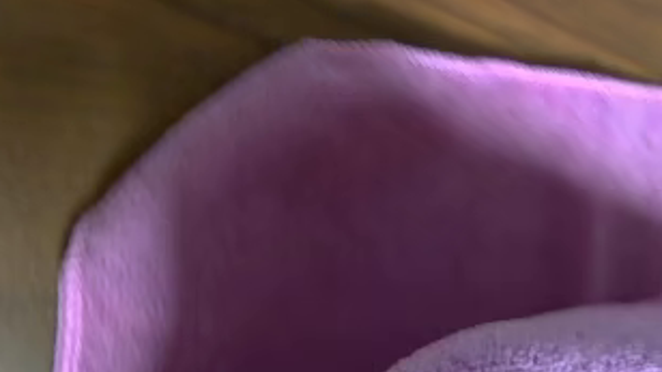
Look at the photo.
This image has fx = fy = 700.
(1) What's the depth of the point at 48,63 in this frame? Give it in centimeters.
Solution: 16.0 centimeters.
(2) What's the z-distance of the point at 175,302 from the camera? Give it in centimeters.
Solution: 17.3 centimeters.
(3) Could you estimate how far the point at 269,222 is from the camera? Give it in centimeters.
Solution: 18.4 centimeters.
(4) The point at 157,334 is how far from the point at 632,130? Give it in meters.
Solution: 0.179 meters.
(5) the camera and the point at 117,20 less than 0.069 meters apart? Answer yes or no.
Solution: No.
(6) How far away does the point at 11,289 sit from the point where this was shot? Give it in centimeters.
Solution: 15.8 centimeters.
